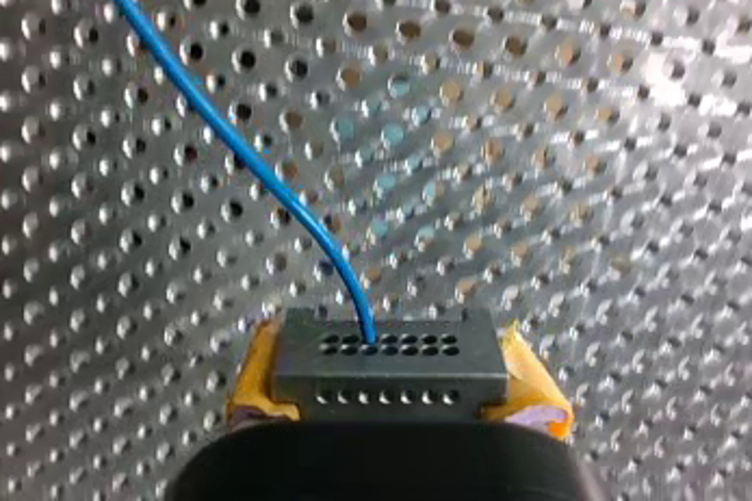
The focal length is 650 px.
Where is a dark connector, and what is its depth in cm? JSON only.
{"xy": [391, 356], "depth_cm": 11.6}
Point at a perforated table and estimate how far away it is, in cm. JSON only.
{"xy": [657, 198], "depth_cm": 26.2}
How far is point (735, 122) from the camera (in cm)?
25.2
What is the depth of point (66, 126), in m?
0.26
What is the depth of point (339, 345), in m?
0.12
